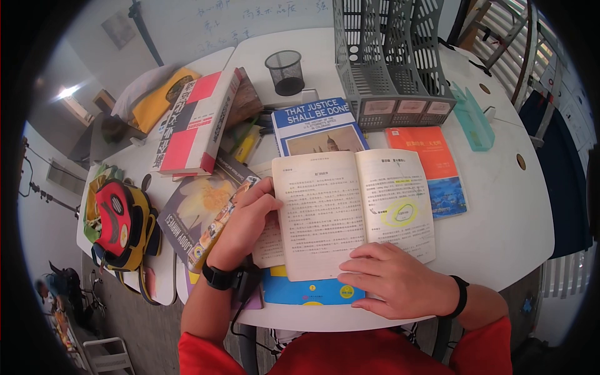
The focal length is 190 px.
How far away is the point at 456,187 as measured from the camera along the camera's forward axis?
1.050ft

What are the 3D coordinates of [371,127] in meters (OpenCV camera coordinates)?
(0.134, -0.141, 0.380)

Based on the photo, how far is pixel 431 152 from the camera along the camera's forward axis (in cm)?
35.4

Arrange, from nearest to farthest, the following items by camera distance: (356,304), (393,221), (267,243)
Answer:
(356,304)
(393,221)
(267,243)

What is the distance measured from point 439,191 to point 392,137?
15.2cm

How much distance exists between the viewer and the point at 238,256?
260 mm

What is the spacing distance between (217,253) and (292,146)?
23.2cm

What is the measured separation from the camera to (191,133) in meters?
0.323

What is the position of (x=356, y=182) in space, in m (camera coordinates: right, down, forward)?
(0.075, -0.016, 0.301)

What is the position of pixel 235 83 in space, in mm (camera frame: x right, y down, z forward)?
(-174, -260, 376)

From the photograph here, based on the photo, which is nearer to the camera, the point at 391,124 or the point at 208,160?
the point at 208,160

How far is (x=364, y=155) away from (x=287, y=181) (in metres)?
0.133

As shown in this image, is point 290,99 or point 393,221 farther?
point 290,99

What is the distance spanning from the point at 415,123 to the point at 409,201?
0.674ft

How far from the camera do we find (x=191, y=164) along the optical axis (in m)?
0.297

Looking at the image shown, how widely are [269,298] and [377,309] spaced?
0.605 feet

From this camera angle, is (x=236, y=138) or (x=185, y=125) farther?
(x=236, y=138)

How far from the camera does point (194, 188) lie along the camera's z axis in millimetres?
329

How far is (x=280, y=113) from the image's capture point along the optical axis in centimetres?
39.1

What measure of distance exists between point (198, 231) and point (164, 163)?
0.555 ft

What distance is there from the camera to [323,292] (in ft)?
0.968

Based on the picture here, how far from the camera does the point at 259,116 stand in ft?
1.454

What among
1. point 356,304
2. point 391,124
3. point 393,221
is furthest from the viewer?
point 391,124
